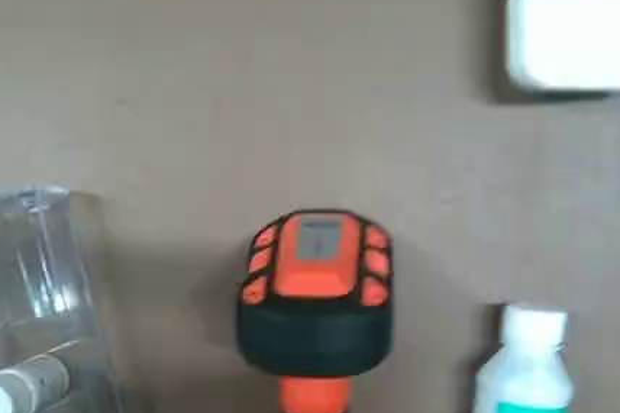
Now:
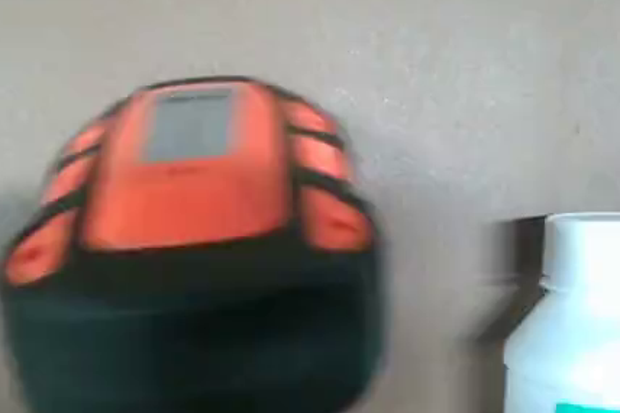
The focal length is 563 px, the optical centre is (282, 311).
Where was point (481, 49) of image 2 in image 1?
[479, 212]
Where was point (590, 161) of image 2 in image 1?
[534, 276]
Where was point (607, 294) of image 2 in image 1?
[529, 348]
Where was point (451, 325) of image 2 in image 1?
[450, 358]
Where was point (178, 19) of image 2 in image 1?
[321, 179]
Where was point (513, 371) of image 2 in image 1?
[479, 385]
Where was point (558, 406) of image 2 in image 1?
[498, 403]
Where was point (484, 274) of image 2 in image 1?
[471, 332]
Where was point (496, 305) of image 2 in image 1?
[476, 350]
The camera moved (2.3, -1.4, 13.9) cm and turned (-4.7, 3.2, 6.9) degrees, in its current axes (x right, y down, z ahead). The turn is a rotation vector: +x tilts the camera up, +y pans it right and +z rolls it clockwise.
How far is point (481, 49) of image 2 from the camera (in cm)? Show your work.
Match in image 1: (479, 212)
Lens distortion: small
Corrected for the turn = (479, 212) rotated by (4.7, -3.2, -6.9) degrees = (432, 145)
Parallax in y = 145 - 49 = 96 px
Pixels from centre = 145 - 311 = -166 px
Depth = (focal length * move down - pixels from centre * move ahead) / parallax = (563 * (-1.4) - (-166) * 13.9) / 96 = (-788.2 - (-2307.4)) / 96 = 1519.2 / 96 = 15.8 cm
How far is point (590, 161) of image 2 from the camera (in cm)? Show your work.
Match in image 1: (534, 276)
Lens distortion: small
Corrected for the turn = (534, 276) rotated by (4.7, -3.2, -6.9) degrees = (491, 203)
Parallax in x = 491 - 590 = -99 px
Pixels from centre = 491 - 282 = 209 px
Depth = (focal length * move right - pixels from centre * move ahead) / parallax = (563 * 2.3 - 209 * 13.9) / (-99) = (1294.9 - 2905.1) / (-99) = -1610.2 / (-99) = 16.3 cm
